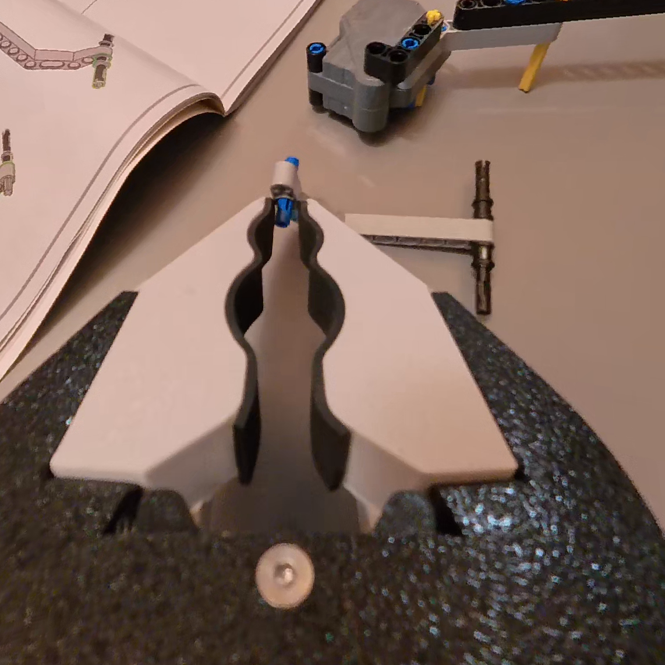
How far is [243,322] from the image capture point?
10.6 centimetres

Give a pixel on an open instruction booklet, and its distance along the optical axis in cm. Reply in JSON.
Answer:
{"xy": [32, 148], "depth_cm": 14.3}

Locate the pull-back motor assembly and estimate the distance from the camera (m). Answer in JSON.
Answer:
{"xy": [364, 52], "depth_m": 0.143}

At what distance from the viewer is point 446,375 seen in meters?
0.08

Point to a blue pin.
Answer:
(283, 215)

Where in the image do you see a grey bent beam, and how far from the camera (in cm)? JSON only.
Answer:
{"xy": [418, 230], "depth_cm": 16.6}

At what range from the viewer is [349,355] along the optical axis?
0.278 ft

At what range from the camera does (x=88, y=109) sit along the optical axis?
14.0 centimetres

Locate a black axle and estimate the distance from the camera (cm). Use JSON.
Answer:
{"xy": [484, 289], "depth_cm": 16.3}

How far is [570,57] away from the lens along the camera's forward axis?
7.55 inches

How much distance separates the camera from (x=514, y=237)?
17.3cm

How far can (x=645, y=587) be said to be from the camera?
0.204 feet

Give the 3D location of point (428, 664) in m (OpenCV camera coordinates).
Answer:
(0.009, 0.030, 0.051)

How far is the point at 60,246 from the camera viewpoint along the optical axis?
0.476ft

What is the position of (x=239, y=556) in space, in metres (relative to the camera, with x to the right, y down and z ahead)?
(-0.011, 0.024, 0.056)
